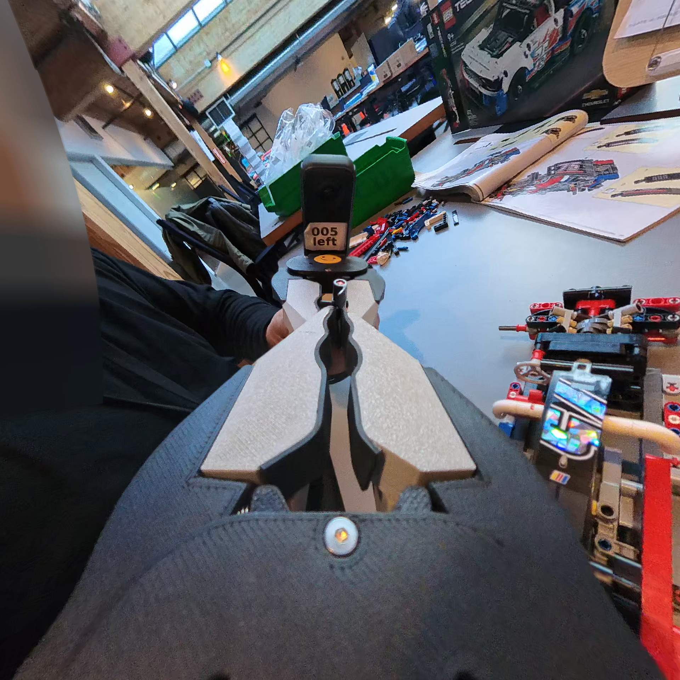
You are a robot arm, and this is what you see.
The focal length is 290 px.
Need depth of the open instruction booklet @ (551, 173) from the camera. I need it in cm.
41.2 centimeters
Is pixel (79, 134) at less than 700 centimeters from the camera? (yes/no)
Yes
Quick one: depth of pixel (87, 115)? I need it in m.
4.532 meters
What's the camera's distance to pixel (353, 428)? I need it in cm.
7.9 centimeters
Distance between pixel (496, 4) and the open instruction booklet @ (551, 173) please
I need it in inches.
15.2 inches
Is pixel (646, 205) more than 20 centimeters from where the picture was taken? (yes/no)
Yes
